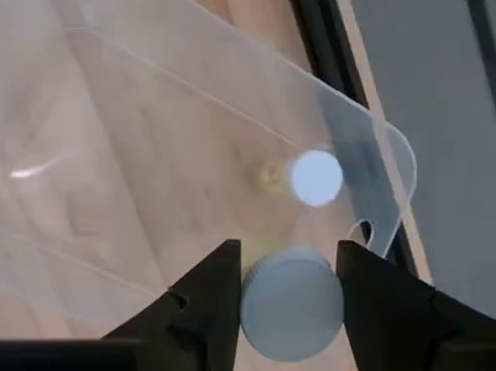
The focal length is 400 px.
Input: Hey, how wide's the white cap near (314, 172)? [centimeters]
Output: 2.8 centimeters
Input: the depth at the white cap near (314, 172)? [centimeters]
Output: 19.3 centimeters
